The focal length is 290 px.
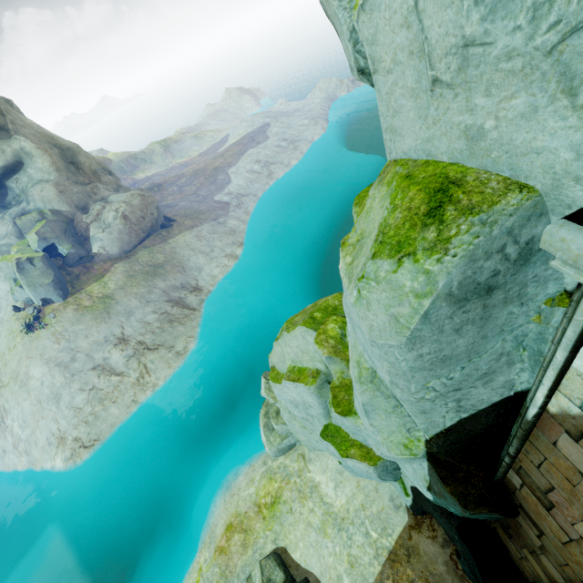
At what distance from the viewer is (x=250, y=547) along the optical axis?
44.2 feet

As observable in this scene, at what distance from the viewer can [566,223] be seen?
159cm

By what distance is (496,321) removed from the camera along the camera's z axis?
2951 mm

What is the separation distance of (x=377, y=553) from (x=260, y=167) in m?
43.0

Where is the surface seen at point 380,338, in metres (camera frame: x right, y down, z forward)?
(0.89, 0.47, 2.93)

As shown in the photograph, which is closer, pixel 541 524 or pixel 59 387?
pixel 541 524

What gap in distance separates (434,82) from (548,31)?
663mm

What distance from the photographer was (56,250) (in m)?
26.6

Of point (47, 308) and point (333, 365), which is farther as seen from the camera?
point (47, 308)

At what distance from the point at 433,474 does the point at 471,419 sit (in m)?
1.73

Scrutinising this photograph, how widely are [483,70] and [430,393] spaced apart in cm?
324

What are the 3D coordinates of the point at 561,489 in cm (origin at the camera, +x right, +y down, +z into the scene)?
(284, 209, 307)

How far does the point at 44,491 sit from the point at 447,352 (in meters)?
30.4

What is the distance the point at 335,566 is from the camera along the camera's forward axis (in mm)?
10930

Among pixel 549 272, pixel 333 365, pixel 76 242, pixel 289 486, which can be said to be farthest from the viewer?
pixel 76 242

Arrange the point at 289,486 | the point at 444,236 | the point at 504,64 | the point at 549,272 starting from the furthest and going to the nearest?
1. the point at 289,486
2. the point at 549,272
3. the point at 444,236
4. the point at 504,64

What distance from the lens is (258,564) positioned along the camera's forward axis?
12.2 m

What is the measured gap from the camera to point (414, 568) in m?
9.70

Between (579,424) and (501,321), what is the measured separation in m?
1.02

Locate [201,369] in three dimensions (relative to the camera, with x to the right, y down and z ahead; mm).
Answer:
(-7311, 6346, 23750)

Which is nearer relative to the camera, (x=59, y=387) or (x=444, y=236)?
(x=444, y=236)

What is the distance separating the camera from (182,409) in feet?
74.6

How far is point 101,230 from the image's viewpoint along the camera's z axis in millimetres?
27500
